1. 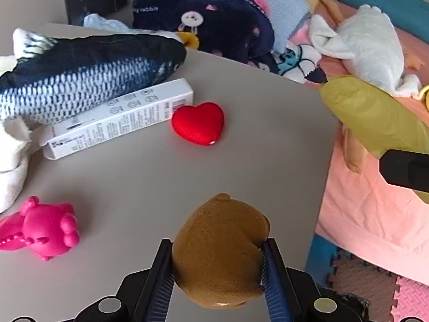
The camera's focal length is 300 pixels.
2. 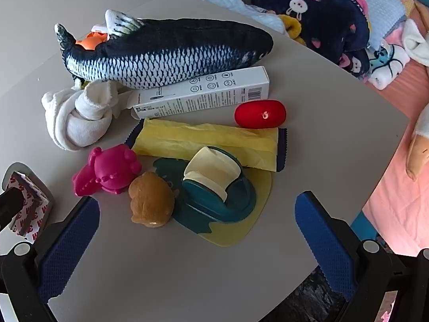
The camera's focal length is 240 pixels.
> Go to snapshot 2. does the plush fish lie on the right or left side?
Left
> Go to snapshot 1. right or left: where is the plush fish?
Left
